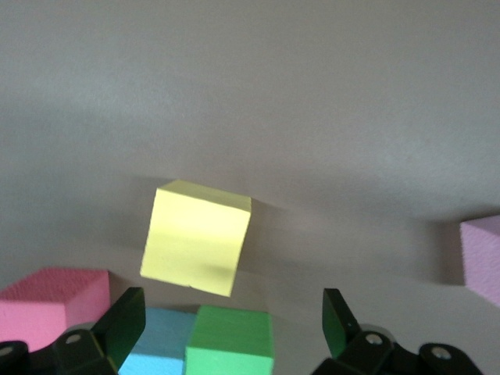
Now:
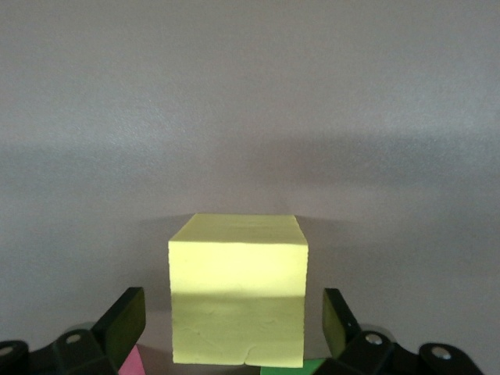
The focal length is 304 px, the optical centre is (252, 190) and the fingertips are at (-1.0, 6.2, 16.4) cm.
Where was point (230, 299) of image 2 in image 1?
[190, 239]
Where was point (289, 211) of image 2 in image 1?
[248, 193]
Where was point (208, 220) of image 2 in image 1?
[187, 185]
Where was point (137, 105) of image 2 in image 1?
[152, 88]
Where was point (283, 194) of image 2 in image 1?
[246, 180]
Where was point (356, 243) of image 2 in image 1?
[292, 228]
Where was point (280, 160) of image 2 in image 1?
[250, 155]
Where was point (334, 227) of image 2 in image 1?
[278, 213]
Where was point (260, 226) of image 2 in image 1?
[223, 197]
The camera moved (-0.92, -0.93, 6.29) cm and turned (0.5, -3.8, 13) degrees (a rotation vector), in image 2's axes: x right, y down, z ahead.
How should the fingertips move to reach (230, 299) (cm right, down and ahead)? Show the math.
Match in image 1: (190, 239)
Lens distortion: small
With the camera's turn undone = (190, 239) rotated by (-0.5, 3.8, -13) degrees = (223, 252)
Disparity in y = 252 - 299 = -47 px
Pixels from centre = 252 - 190 = 62 px
Depth = (focal length * move down - pixels from centre * move ahead) / disparity = (304 * (-0.93) - 62 * 6.29) / (-47) = (-282.72 - 389.98) / (-47) = -672.7 / (-47) = 14.3 cm
Right of the camera = (x - centre x) * depth / focal length = (230 - 252) * 14.3 / 304 = -1.0 cm
Down from the camera = (y - centre y) * depth / focal length = (299 - 190) * 14.3 / 304 = 5.1 cm
Offset = (right, down, depth) - fingertips = (-1.0, 5.1, 14.3) - (-1.0, 6.2, 16.4) = (0.0, -1.1, -2.1) cm
Between the fingers? maybe
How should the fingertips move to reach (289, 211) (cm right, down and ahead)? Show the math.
Match in image 1: (248, 193)
Lens distortion: small
With the camera's turn undone = (248, 193) rotated by (-0.5, 3.8, -13) degrees = (269, 194)
Disparity in x = 269 - 289 = -20 px
Pixels from centre = 269 - 252 = 17 px
Depth = (focal length * move right - pixels from centre * move ahead) / disparity = (304 * (-0.92) - 17 * 6.29) / (-20) = (-279.68 - 106.93) / (-20) = -386.61 / (-20) = 19.3 cm
Right of the camera = (x - centre x) * depth / focal length = (289 - 252) * 19.3 / 304 = 2.3 cm
Down from the camera = (y - centre y) * depth / focal length = (211 - 190) * 19.3 / 304 = 1.3 cm
Offset = (right, down, depth) - fingertips = (2.3, 1.3, 19.3) - (-1.0, 6.2, 16.4) = (3.3, -4.9, 2.9) cm
Between the fingers? no
